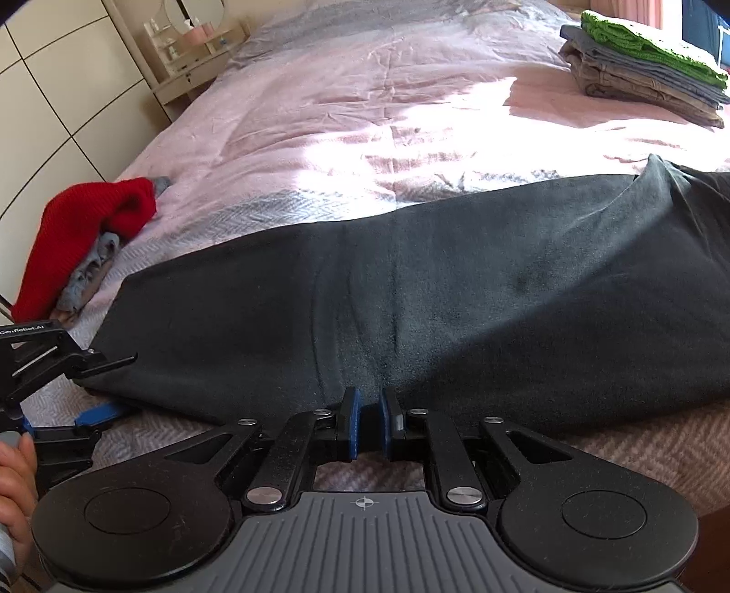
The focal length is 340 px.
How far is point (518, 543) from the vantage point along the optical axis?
42mm

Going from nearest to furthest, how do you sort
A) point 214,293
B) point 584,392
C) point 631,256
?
point 584,392
point 631,256
point 214,293

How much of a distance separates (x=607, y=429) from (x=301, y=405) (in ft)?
0.48

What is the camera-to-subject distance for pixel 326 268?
8.92 inches

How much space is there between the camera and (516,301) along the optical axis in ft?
0.59

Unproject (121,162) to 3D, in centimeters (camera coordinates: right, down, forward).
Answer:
(-144.9, -91.5, 148.7)

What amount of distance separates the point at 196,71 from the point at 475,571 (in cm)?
220.9

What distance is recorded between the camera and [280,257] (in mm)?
243

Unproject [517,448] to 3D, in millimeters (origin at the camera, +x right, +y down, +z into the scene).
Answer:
(36, 32, 72)

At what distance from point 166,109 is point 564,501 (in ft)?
7.98

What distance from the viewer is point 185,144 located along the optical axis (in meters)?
0.60

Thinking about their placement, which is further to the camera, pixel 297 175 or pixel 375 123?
pixel 375 123

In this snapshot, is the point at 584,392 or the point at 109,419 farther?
the point at 109,419

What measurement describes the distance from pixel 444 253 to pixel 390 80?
0.52m

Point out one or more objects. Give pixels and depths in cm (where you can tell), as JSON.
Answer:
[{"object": "wide bed", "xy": [346, 114], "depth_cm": 47.1}, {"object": "round mirror", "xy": [194, 14]}, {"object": "dark trousers", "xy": [456, 292], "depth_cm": 19.6}, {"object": "pale shelf", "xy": [191, 59], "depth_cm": 152.8}]

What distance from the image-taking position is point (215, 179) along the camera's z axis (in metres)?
0.44

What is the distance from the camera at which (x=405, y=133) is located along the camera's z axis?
391mm

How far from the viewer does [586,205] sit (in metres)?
0.22
